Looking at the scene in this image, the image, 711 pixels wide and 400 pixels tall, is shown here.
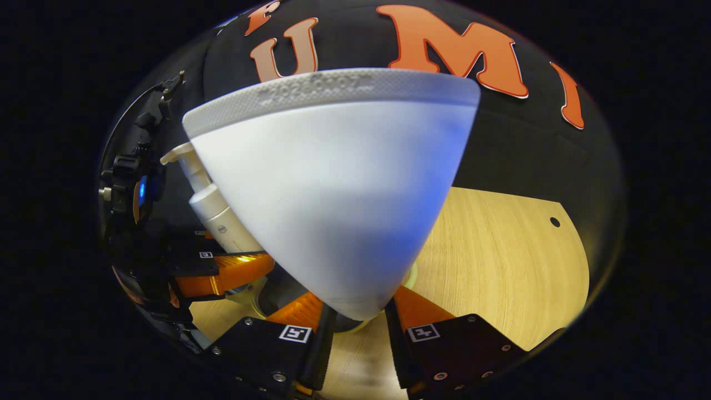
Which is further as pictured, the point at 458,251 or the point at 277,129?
the point at 458,251

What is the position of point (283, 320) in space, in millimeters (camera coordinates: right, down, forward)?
(-43, 76, 76)

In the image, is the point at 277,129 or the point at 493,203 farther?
the point at 493,203

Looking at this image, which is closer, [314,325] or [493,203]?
[314,325]

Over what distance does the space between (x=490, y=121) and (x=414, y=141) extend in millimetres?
497

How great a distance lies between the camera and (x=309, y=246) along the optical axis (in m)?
0.054

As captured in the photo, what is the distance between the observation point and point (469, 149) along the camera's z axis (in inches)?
16.31

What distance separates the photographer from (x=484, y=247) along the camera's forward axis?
13.45 inches

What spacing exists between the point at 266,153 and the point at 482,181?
0.634 m

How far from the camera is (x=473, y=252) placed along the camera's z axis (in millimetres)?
340

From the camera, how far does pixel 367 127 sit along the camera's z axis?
3.5cm

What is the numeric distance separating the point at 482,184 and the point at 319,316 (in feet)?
2.054

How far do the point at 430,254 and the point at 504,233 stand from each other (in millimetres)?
242

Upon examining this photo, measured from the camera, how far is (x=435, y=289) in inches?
11.47

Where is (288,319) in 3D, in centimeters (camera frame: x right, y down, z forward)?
(-4.1, 7.7, 7.9)

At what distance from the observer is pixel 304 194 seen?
0.042 metres

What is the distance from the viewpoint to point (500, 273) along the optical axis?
0.275m

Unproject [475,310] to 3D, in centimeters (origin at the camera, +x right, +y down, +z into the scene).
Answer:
(23.0, 23.2, 22.7)

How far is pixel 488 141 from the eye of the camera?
366mm

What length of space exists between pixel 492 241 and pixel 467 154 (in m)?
0.288

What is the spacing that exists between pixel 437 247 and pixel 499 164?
14.26 inches

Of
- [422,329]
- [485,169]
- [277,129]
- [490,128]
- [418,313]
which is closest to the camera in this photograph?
[277,129]

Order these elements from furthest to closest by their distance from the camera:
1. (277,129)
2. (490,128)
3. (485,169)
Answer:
(485,169), (490,128), (277,129)
